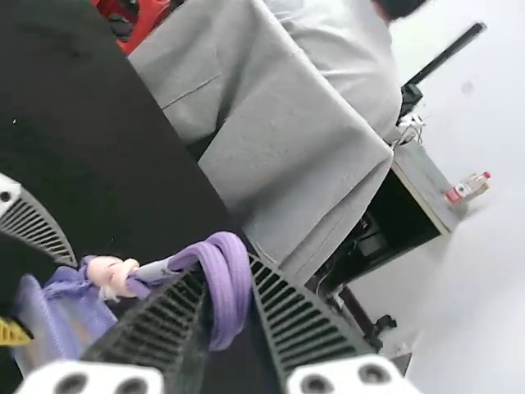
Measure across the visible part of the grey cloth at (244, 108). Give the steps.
Real size ≈ 56.4 cm
Opposite edges: (167, 19), (350, 230)
Size in pixels = √((350 − 167)² + (230 − 19)²) = 279 px
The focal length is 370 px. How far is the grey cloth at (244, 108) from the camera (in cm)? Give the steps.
Depth = focal length × real size / size in pixels = 370 × 56.4 / 279 = 74.8 cm
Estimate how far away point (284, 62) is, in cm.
66.8
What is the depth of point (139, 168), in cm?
56.0
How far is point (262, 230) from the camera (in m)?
0.784
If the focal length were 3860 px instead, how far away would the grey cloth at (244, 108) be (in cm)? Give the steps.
Depth = focal length × real size / size in pixels = 3860 × 56.4 / 279 = 780.3 cm
